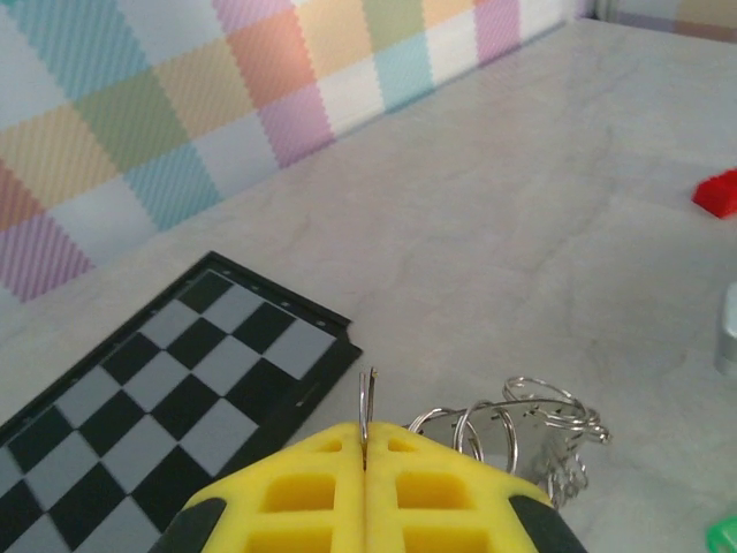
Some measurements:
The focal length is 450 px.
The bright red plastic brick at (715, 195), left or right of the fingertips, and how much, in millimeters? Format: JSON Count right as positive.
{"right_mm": 298}

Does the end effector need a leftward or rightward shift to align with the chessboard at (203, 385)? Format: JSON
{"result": "left"}

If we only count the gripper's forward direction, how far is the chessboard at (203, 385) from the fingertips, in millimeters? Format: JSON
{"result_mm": 192}

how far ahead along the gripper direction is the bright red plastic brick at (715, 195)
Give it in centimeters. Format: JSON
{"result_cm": 30.0}

